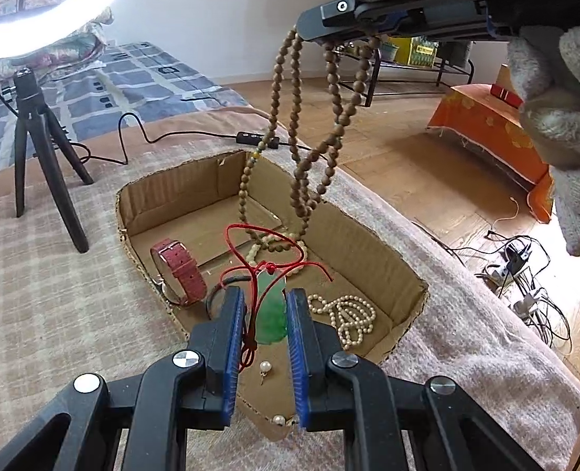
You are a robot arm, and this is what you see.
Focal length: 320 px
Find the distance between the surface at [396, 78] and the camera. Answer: roughly 221.3 cm
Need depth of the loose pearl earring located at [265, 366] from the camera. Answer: roughly 23.1 cm
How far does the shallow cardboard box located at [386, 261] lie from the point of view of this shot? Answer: roughly 27.5 cm
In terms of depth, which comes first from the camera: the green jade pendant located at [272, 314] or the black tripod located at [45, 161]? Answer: the green jade pendant
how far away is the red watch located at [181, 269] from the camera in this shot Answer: roughly 23.1 cm
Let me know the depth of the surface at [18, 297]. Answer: roughly 23.2 cm
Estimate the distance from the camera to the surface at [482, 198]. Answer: roughly 114.8 cm
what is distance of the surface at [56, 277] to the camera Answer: roughly 26.2 cm
